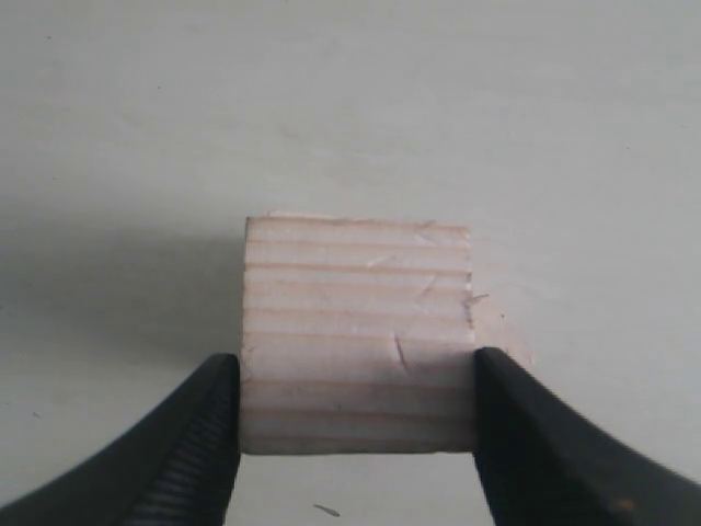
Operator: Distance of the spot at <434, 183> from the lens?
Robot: 31.8 cm
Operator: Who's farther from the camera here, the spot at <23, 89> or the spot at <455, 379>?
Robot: The spot at <23, 89>
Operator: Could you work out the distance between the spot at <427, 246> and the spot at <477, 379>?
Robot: 2.9 cm
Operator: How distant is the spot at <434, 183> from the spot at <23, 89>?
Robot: 25.0 cm
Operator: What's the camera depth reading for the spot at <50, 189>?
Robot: 31.4 cm
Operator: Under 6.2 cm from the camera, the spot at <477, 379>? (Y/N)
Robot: N
